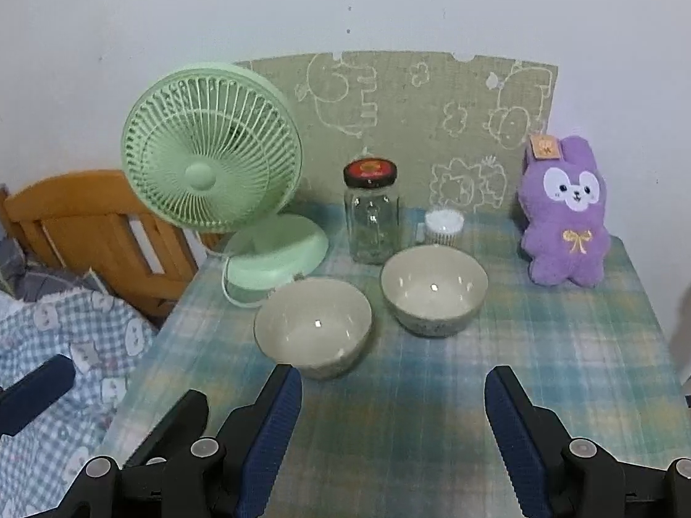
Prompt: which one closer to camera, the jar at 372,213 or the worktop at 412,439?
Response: Between the jar at 372,213 and the worktop at 412,439, the one more in the foreground is the worktop.

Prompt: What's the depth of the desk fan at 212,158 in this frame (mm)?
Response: Looking through the camera, the desk fan at 212,158 is about 342 millimetres away.

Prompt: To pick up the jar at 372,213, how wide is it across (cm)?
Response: The width of the jar at 372,213 is 7.3 centimetres.

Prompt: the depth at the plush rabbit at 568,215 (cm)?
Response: From the lens, the plush rabbit at 568,215 is about 47.7 centimetres away.

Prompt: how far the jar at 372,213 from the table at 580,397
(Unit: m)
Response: A straight line from the jar at 372,213 to the table at 580,397 would be 0.340 metres long.

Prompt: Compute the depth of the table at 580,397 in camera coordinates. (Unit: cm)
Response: Seen from the camera, the table at 580,397 lies at a depth of 38.0 centimetres.

